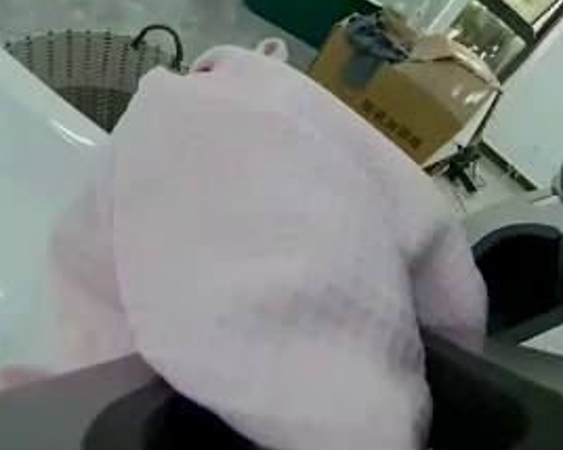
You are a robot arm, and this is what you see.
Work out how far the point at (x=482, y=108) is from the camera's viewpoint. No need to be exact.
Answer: 1.1 m.
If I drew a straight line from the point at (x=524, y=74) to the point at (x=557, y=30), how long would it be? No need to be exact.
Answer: 0.4 m.
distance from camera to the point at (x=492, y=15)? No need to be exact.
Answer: 1.9 m.
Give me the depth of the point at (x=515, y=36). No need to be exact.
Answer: 1.9 m.
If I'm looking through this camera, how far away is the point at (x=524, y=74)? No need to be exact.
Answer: 1.9 m.
